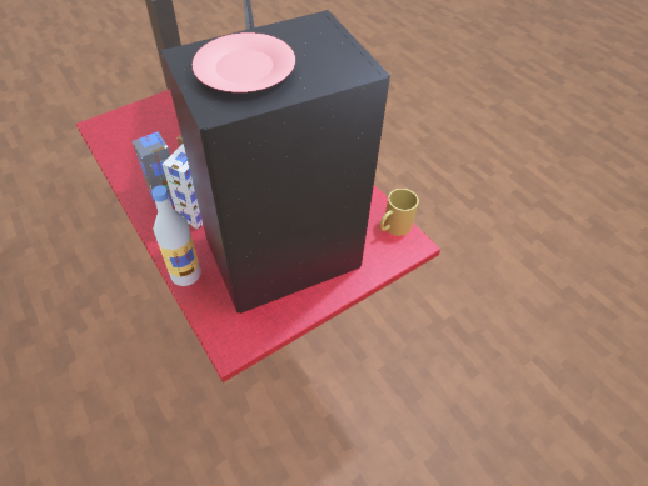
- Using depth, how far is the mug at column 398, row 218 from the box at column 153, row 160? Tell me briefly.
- My estimate is 0.63 metres.
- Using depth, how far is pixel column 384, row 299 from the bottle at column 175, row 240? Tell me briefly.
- My estimate is 1.37 metres.
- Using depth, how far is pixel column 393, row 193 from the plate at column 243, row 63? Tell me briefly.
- My estimate is 0.59 metres.
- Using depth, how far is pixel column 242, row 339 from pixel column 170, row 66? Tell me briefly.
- My estimate is 0.61 metres.
